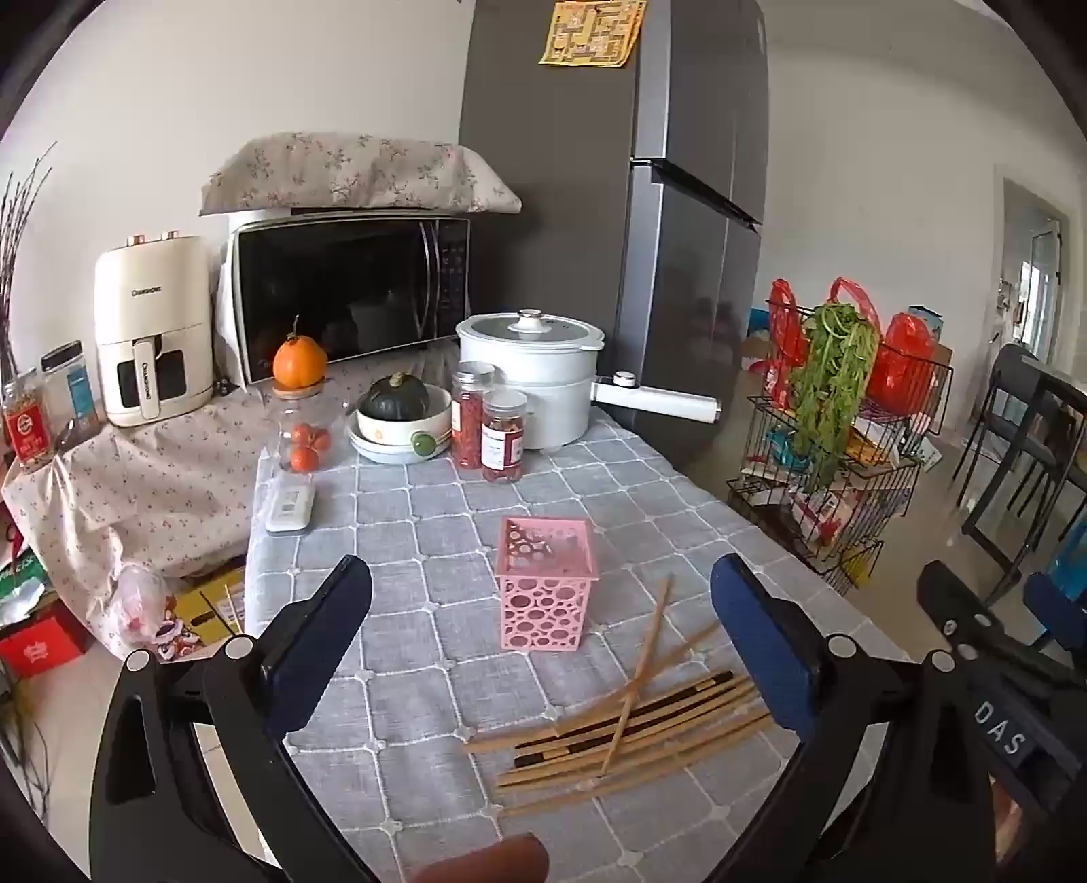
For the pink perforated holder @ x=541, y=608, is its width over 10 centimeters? no
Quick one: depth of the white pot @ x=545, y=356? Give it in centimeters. 57.5 centimeters
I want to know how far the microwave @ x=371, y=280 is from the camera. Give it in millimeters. 635 millimeters
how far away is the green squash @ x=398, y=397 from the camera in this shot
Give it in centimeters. 58.2 centimeters
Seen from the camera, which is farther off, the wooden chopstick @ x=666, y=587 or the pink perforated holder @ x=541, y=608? the wooden chopstick
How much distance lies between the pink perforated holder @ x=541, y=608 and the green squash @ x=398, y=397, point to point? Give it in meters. 0.394 meters
